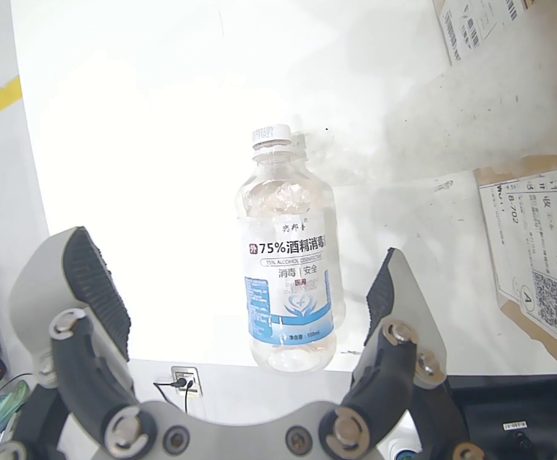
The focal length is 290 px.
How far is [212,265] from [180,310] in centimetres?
6.5

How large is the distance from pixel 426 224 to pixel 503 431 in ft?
1.98

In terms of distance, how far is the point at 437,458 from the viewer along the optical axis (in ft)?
0.23

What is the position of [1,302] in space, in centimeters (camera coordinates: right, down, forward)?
(-139.8, 36.8, 124.0)

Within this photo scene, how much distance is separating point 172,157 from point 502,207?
0.26 metres

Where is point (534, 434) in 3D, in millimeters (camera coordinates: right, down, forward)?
(485, 383, 540)

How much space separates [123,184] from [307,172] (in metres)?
0.20

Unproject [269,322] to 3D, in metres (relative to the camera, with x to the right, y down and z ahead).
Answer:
(-0.006, 0.064, 0.200)

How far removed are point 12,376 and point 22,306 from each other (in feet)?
6.49

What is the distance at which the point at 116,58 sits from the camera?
27.5 centimetres

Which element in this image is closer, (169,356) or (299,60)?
(299,60)

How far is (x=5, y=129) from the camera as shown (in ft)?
3.60

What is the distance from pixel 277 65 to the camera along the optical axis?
0.24 metres

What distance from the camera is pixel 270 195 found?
195 millimetres

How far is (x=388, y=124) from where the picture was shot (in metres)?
0.23

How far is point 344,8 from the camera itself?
0.22 m

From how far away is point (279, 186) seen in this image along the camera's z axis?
0.647 feet

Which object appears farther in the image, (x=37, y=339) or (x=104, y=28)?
(x=104, y=28)

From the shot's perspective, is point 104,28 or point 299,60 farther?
point 104,28

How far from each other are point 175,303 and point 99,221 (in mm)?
131

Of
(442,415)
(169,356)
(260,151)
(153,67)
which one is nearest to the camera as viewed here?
(442,415)

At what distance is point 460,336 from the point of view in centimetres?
23.1

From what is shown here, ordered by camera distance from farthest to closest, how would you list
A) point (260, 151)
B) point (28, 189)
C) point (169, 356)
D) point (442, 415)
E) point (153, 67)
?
1. point (28, 189)
2. point (169, 356)
3. point (153, 67)
4. point (260, 151)
5. point (442, 415)
